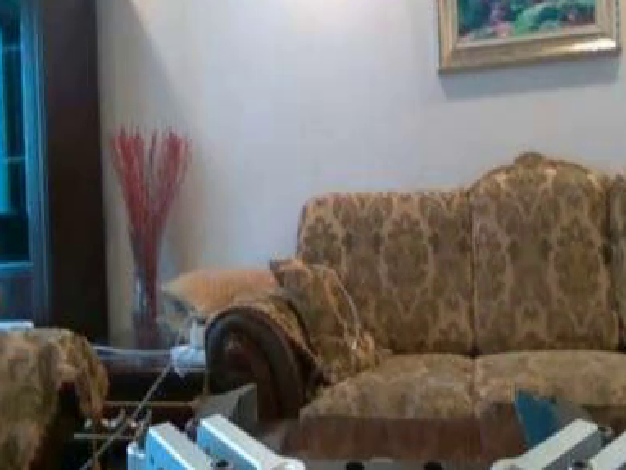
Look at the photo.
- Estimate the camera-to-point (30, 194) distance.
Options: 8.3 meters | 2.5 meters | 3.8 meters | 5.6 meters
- 2.5 meters
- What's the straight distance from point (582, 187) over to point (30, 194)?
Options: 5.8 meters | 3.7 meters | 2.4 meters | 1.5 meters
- 2.4 meters
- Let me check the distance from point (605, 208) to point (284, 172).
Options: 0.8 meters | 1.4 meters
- 1.4 meters
